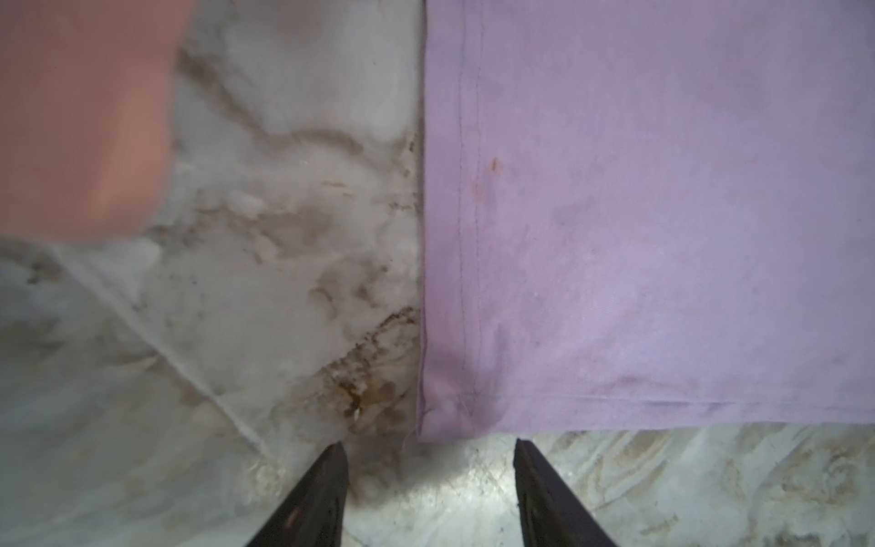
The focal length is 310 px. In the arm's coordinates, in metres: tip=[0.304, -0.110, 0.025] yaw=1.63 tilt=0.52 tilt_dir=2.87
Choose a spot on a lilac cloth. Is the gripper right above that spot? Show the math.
Lilac cloth: pixel (651, 141)
Where the gripper would land: (421, 440)
Offset right in the picture ~ 0.090 m
Offset up in the picture ~ 0.105 m
Picture right, in the arm's axes = (cos(yaw), sin(yaw)) = (cos(1.63), sin(1.63)) = (-0.059, 0.998)
Picture up, in the arm's axes = (-sin(yaw), cos(yaw)) = (-0.998, -0.059)
Move = offset right * picture right + offset up * picture up = 0.090 * (-0.059, 0.998) + 0.105 * (-0.998, -0.059) = (-0.110, 0.084) m
Target = tip + move = (0.304, -0.110) + (-0.110, 0.084) = (0.194, -0.026) m
Distance to move = sqrt((-0.110)**2 + 0.084**2) = 0.138 m
Lined up (within 0.02 m)? 0.138 >= 0.02, so no
